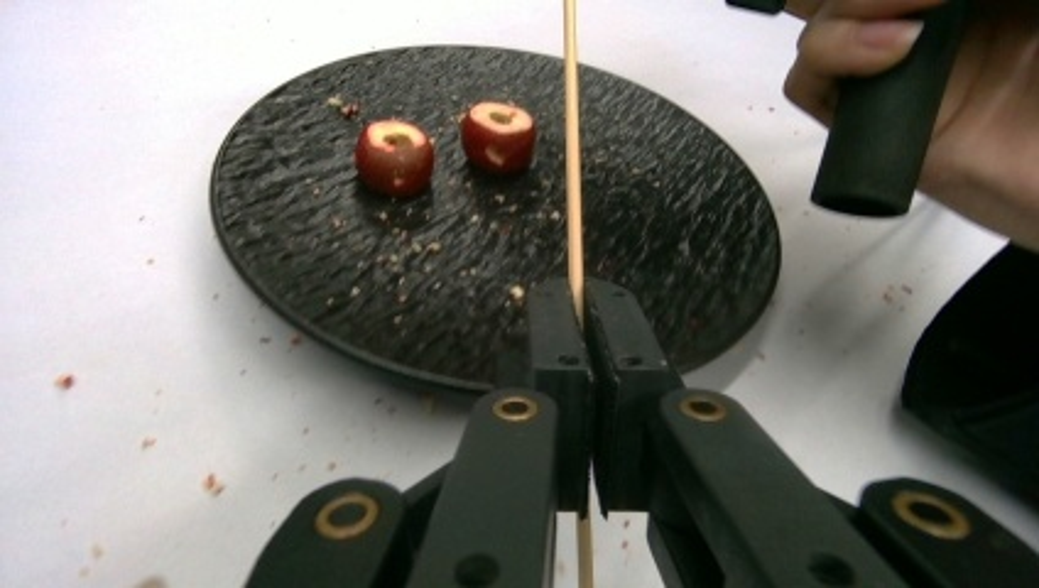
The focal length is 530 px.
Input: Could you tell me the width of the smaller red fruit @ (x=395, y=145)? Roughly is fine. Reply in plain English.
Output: 28 millimetres
